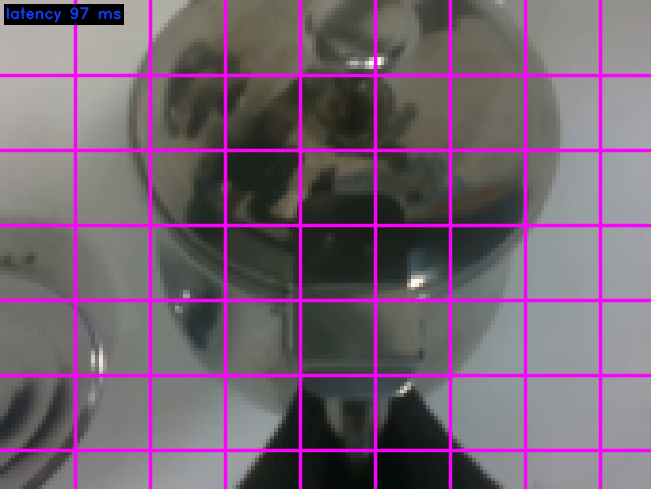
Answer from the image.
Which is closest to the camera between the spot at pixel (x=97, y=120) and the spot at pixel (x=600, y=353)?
It looks like the spot at pixel (x=97, y=120) is nearer.
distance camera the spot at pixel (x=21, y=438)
About 21.0 centimetres from the camera.
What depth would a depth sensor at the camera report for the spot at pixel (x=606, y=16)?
About 34.3 centimetres.
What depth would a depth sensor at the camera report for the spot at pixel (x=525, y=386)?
It's 32.5 centimetres away.
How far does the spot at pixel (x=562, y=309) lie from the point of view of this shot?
32.3 centimetres.
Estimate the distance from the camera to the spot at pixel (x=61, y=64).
17.7 centimetres.
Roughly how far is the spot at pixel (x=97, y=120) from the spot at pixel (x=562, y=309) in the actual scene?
Looks like 24.4 centimetres.
